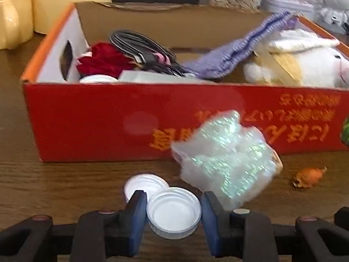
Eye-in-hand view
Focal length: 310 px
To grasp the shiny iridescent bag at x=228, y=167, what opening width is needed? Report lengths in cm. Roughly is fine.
6
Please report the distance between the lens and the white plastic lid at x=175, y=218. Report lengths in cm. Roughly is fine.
14
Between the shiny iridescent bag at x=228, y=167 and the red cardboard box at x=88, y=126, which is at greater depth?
red cardboard box
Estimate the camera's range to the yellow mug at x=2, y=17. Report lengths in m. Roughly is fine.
0.35
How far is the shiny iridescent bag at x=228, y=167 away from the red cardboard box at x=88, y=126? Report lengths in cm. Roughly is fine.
10
